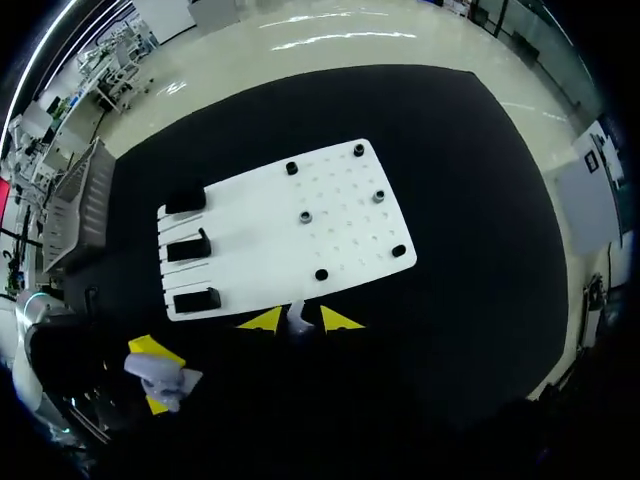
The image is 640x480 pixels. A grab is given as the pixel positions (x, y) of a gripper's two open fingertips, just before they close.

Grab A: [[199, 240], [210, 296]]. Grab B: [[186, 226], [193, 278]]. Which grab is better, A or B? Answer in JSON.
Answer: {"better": "B", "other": "blocked"}

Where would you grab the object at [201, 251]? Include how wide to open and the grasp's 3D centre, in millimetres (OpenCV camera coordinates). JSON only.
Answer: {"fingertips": [[194, 233], [198, 268]], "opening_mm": 42, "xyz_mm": [-127, 19, 217]}

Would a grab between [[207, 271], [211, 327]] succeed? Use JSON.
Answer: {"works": true}

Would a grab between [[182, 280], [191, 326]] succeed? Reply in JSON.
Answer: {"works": true}

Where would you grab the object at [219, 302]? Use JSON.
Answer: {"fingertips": [[198, 282], [206, 320]]}

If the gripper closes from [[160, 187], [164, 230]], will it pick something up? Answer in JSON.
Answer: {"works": false, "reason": "misses"}

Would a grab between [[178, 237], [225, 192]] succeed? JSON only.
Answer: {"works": false, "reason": "slips"}

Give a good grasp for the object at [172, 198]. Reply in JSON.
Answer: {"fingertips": [[191, 186], [191, 221]]}

